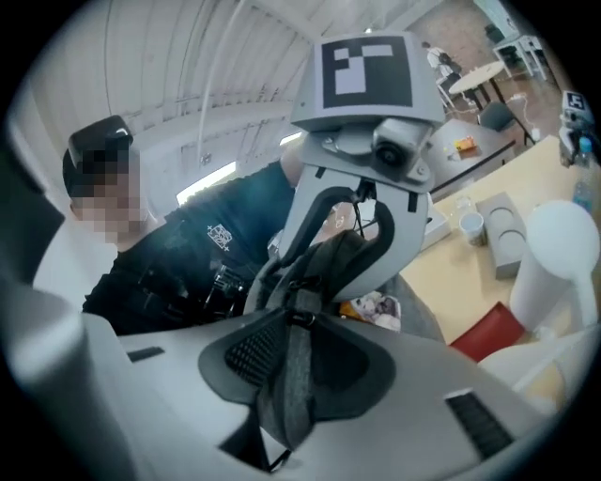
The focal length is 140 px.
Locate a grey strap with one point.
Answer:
[289, 375]

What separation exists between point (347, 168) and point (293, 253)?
0.088 metres

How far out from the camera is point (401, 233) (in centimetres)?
9.9

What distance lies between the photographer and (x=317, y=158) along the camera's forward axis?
0.111 meters

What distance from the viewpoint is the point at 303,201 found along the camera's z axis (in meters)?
0.122

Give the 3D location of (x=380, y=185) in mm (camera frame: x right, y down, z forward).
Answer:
(64, -42, 100)

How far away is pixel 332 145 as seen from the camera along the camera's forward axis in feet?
0.338

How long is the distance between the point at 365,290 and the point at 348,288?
15 mm

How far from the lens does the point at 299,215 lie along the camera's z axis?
12.5 cm

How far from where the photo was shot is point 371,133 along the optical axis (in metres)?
0.084

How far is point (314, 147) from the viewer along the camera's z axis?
0.364 ft

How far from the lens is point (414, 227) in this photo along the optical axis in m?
0.095

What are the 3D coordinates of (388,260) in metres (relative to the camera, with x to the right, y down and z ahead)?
(0.073, 0.018, 0.106)
